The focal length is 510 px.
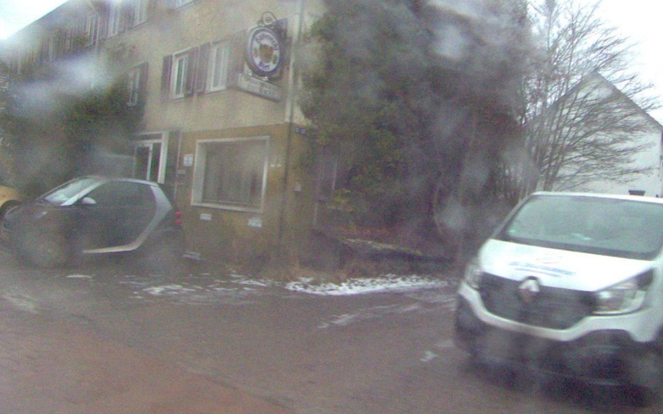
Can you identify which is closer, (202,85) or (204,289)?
(204,289)

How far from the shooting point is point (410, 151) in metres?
12.5

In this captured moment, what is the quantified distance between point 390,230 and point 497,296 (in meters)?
7.79

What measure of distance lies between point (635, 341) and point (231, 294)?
223 inches

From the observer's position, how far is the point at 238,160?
42.9 ft

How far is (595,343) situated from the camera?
12.7 ft

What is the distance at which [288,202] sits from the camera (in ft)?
35.2

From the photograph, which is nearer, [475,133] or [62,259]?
[62,259]

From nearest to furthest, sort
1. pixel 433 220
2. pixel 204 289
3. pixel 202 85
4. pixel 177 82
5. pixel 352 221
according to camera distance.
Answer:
pixel 204 289 < pixel 352 221 < pixel 433 220 < pixel 202 85 < pixel 177 82

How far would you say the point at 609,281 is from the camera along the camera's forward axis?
4.07m

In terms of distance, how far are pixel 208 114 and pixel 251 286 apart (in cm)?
616

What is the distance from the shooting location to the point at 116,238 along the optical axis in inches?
362

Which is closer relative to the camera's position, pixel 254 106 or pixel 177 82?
pixel 254 106

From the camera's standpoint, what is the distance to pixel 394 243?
11353 mm

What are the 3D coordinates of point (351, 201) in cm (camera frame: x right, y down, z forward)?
(47, -12, 1152)

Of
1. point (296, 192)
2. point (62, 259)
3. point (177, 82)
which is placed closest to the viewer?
point (62, 259)

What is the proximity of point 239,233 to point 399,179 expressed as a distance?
4.01 m

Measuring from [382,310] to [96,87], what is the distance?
41.6 ft

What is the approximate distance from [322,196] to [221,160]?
11.3 ft

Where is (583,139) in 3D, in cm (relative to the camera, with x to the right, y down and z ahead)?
(817, -210, 1590)

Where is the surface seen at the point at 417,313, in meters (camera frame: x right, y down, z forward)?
(1.30, 1.57, 7.69)

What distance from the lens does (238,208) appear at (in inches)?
474

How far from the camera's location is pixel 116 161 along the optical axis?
15570mm
